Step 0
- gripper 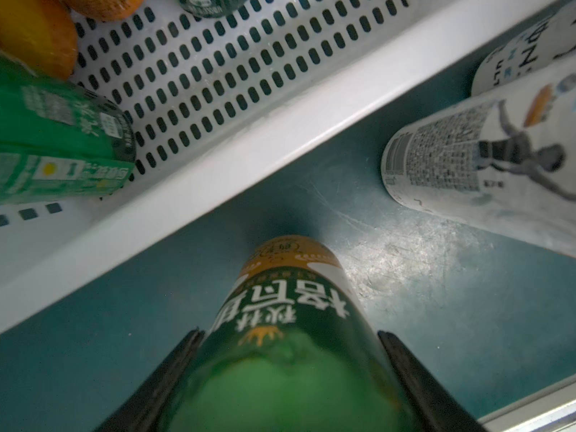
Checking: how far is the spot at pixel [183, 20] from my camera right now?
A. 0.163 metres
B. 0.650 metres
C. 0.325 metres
A

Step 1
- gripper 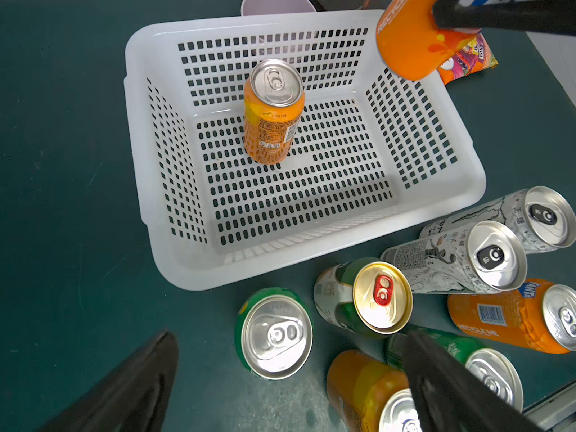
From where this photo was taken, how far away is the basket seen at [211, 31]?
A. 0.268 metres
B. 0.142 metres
A

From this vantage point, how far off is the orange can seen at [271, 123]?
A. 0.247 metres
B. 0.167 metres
A

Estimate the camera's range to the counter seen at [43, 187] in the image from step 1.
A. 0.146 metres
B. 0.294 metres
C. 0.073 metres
B

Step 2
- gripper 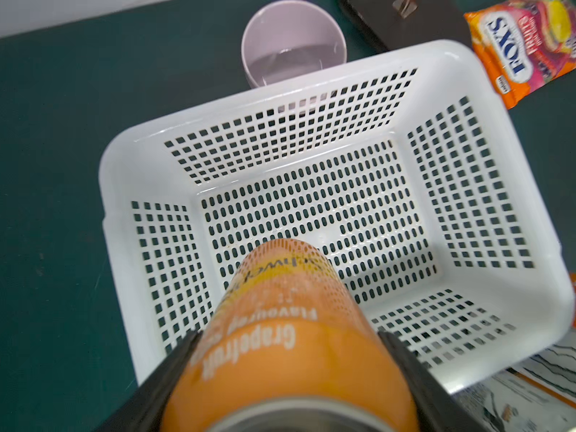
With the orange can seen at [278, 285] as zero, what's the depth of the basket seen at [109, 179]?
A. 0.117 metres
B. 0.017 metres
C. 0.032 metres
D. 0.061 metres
A

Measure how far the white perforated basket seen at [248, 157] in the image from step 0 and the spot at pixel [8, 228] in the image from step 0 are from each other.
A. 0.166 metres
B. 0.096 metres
A

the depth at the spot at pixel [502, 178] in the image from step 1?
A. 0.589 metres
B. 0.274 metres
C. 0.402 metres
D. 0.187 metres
C

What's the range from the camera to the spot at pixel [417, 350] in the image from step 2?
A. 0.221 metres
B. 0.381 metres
A

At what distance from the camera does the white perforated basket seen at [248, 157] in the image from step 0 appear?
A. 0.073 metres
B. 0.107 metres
A

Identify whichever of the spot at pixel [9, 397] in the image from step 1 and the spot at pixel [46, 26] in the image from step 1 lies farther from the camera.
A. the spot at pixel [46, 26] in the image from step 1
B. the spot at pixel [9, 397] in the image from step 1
A

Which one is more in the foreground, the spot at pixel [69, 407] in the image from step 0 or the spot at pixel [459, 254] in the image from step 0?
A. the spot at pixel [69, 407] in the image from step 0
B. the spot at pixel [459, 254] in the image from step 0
B

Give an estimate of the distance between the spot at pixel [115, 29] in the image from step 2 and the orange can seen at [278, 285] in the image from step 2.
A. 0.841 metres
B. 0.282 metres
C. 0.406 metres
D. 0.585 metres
C

